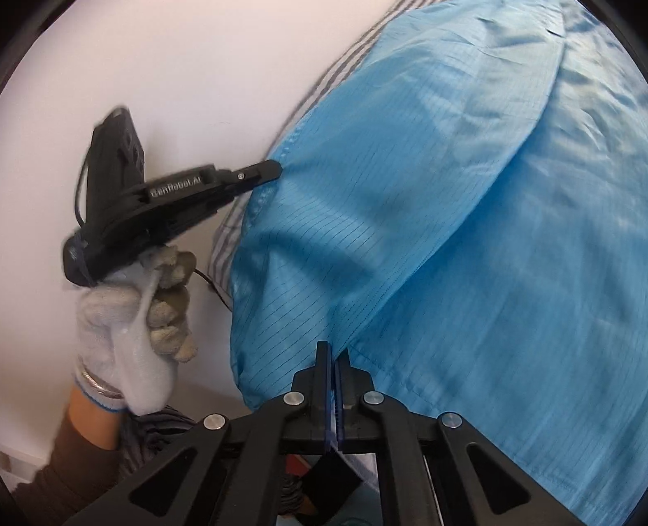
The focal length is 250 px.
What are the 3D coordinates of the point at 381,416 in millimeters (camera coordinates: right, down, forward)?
(17, 46, 64)

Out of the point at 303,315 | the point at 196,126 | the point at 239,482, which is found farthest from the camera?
the point at 196,126

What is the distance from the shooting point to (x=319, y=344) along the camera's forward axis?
0.346 feet

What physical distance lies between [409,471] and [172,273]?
179mm

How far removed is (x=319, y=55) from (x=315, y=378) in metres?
0.42

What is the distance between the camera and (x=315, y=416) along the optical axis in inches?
2.69

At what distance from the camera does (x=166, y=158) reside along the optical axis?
0.28 metres

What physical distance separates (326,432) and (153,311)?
6.02 inches

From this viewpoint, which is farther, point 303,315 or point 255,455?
point 303,315

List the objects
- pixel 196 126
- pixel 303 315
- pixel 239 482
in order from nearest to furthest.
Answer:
pixel 239 482
pixel 303 315
pixel 196 126

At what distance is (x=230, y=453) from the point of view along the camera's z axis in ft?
0.18

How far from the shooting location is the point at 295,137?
0.19 meters

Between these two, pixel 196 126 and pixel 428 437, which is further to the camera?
pixel 196 126

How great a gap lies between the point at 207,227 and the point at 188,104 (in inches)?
7.77

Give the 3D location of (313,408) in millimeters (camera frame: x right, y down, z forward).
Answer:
(-3, 46, 71)

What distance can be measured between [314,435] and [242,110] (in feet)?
1.28

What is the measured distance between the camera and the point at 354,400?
0.08m

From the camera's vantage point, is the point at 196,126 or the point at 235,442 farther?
the point at 196,126

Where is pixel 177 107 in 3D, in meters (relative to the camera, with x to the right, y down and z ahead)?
(-0.202, -0.218, 0.261)

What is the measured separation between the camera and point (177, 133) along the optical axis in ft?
0.92

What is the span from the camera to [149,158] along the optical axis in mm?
267

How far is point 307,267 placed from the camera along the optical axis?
135 mm
